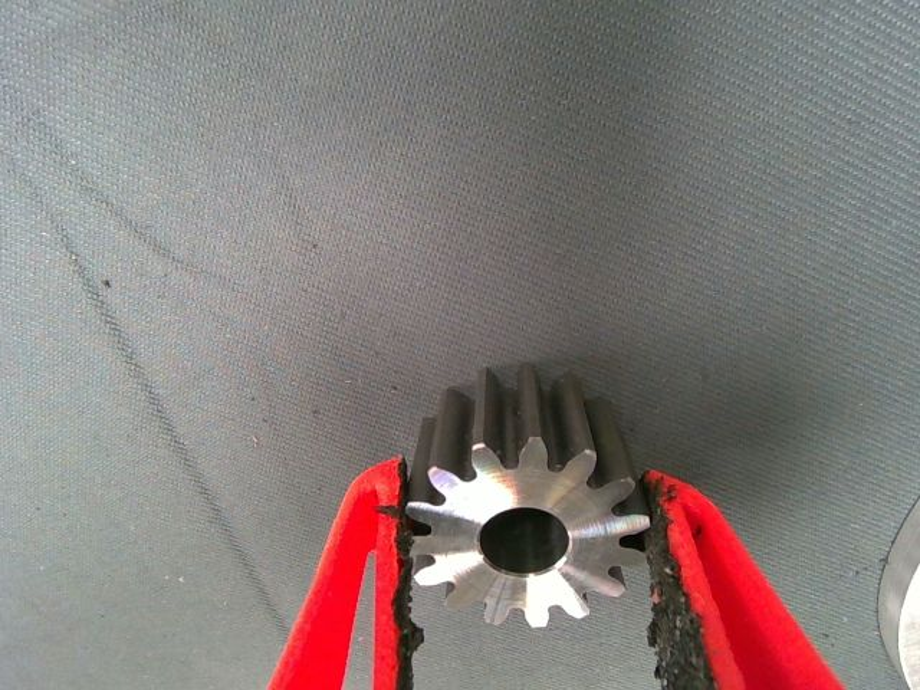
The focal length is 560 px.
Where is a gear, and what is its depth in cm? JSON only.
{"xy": [528, 531], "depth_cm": 9.5}
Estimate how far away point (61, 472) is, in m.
0.127
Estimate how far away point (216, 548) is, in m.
0.135
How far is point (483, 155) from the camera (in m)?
0.092
